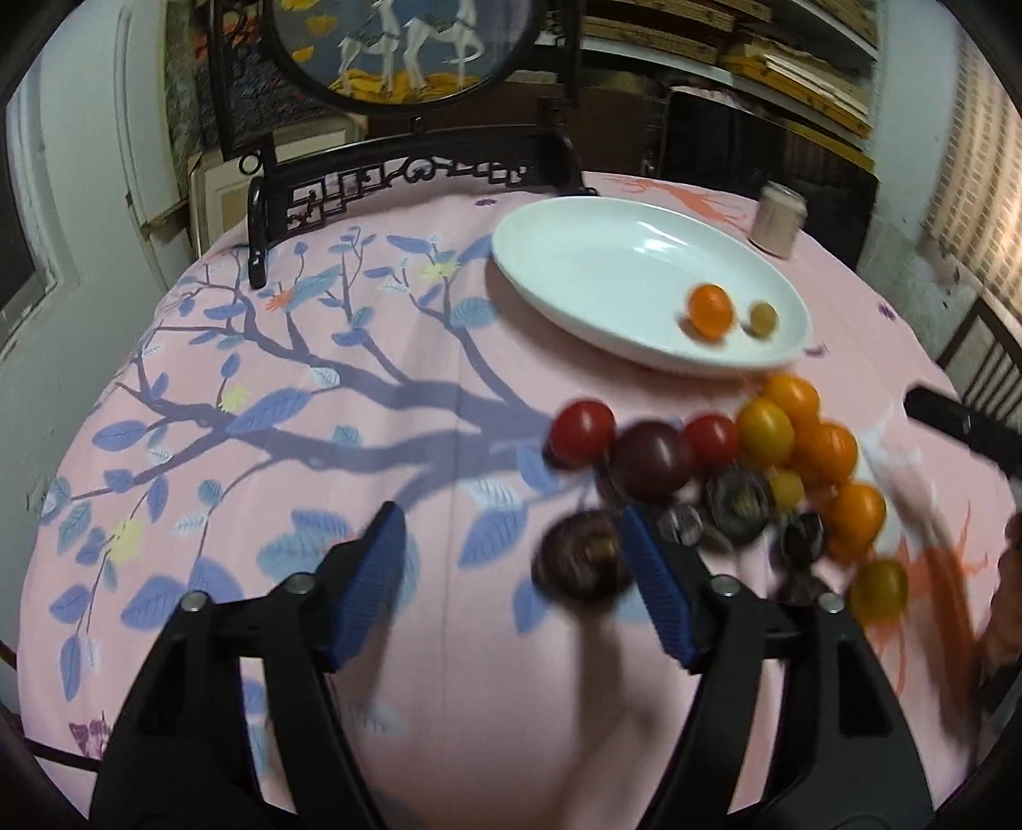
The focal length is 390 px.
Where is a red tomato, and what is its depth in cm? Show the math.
Pixel: (583, 430)
Edge pixels: (560, 463), (603, 404)
Size in the image = √((603 − 560)² + (463 − 404)²) = 73 px
True size ≈ 3.2 cm
Distance = focal length × true size ÷ size in the image = 390 × 3.2 ÷ 73 = 17.1 cm
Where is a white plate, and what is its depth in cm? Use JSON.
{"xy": [612, 269], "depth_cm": 30.4}
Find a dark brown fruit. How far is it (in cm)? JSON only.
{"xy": [651, 456], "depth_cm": 15.0}
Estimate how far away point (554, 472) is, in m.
0.178
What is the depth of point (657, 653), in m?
0.122
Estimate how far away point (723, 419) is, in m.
0.171
